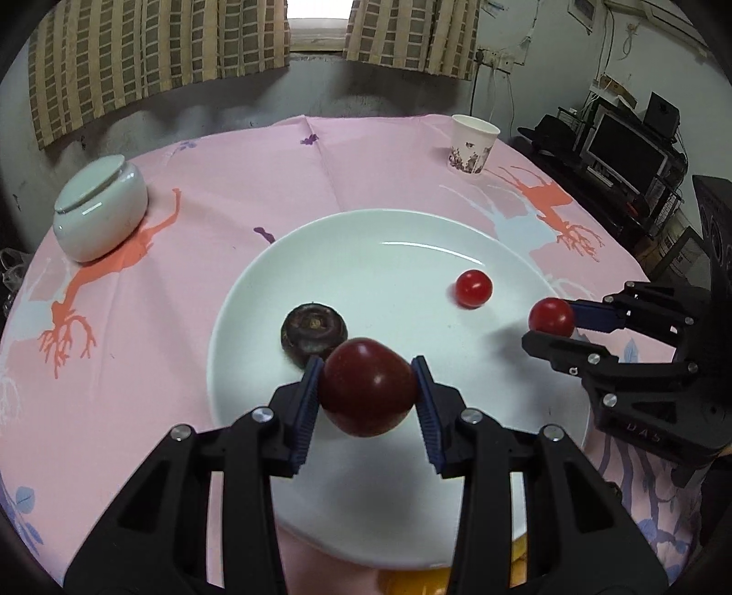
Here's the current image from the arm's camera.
Input: Quick check: how far is the dark brown fruit at (314, 330) from the white plate at (412, 229)?
Output: Measured in 3D, the distance from the dark brown fruit at (314, 330) to the white plate at (412, 229) is 0.129 metres.
Input: Quick check: how far is the dark red plum at (367, 387) from the spot at (218, 426)?
Output: Measured in 3D, the distance from the dark red plum at (367, 387) to the spot at (218, 426) is 0.081 metres.
Input: Quick check: how far is the spot at (268, 442) from the spot at (419, 134)?
Output: Measured in 3D, the distance from the spot at (268, 442) to the spot at (419, 134) is 0.518 metres.
Input: Quick check: how far is the spot at (274, 249) from the spot at (588, 357)?
Output: Measured in 3D, the distance from the spot at (274, 249) to the spot at (588, 357) is 0.207 metres.
Input: Quick check: how far is the spot at (351, 468) from the spot at (390, 343)?
Output: Measured in 3D, the distance from the spot at (351, 468) to the spot at (390, 343) is 0.087 metres.
Input: Tell me the distance from the viewpoint to the dark brown fruit at (314, 330).
Output: The camera sees the dark brown fruit at (314, 330) at a depth of 0.163 metres.
